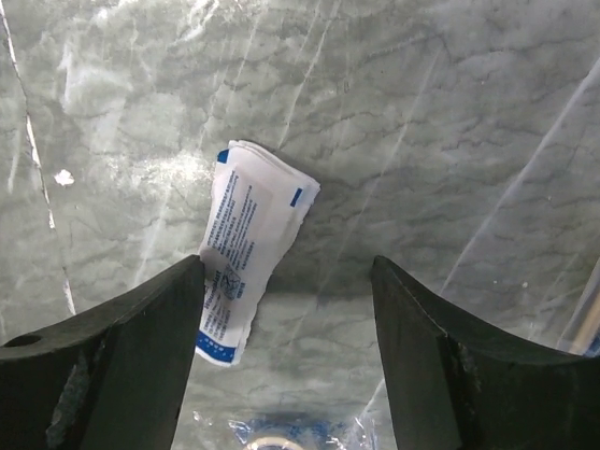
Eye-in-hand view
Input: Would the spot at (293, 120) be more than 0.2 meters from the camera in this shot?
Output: No.
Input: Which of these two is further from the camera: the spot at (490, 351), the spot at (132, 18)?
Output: Farther: the spot at (132, 18)
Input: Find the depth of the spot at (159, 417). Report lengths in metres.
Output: That's 0.103 meters.
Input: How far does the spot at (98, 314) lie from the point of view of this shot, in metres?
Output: Roughly 0.092 meters.
